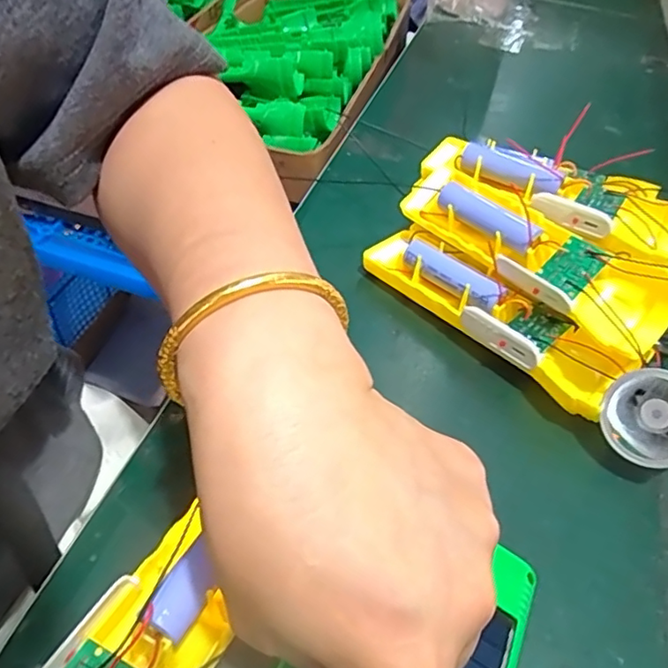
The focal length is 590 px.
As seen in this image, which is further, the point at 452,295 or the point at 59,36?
the point at 452,295

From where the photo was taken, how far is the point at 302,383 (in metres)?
0.154

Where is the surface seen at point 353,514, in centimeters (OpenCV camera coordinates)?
(0.5, 4.5, 14.7)

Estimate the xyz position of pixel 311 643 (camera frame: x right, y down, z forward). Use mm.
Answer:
(-5, 78, 148)

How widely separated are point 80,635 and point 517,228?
0.273 m

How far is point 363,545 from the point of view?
0.145m

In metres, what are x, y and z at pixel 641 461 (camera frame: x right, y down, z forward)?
(0.144, 0.060, 0.271)

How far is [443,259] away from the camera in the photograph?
1.126 feet

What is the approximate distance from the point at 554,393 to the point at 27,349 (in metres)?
0.252

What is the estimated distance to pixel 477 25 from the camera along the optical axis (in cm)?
69.6

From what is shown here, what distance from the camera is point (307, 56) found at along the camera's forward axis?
543 millimetres

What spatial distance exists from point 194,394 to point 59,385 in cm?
26.5

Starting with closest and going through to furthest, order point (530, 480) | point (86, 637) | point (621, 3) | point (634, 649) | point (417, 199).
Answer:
point (86, 637)
point (634, 649)
point (530, 480)
point (417, 199)
point (621, 3)

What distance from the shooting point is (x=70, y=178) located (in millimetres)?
237

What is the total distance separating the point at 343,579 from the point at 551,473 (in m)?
0.177

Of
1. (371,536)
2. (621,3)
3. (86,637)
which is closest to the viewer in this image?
(371,536)

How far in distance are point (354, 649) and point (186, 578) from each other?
86 millimetres

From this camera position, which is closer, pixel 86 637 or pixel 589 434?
pixel 86 637

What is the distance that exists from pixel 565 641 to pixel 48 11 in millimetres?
303

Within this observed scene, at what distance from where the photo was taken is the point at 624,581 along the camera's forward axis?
0.250 metres

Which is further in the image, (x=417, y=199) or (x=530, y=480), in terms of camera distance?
(x=417, y=199)

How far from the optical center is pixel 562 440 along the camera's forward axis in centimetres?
29.9

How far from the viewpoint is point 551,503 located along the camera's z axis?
273mm
